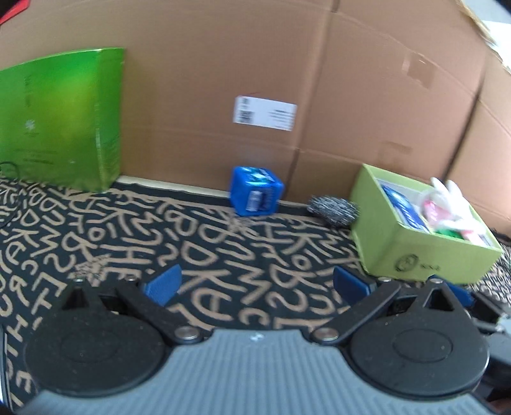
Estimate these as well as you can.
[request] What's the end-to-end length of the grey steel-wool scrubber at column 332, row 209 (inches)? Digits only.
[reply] 3.2
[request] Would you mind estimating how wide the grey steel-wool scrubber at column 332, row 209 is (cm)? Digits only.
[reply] 4.4
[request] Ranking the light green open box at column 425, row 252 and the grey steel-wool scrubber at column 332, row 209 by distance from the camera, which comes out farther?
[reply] grey steel-wool scrubber
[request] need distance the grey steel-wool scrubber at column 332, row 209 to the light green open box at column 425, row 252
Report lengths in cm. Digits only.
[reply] 15.5
